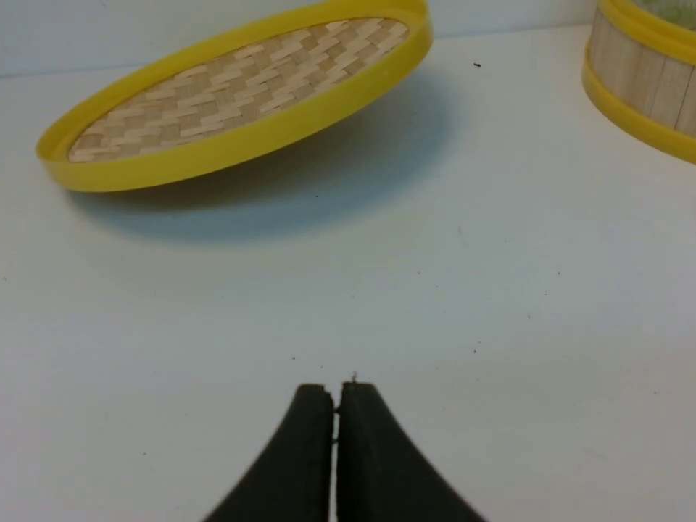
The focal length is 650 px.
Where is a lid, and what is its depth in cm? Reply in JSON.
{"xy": [238, 94], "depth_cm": 46.1}
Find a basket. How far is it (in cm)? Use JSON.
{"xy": [674, 94], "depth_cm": 38.5}
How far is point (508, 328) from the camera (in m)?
0.306
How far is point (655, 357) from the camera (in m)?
0.289
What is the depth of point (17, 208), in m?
0.400
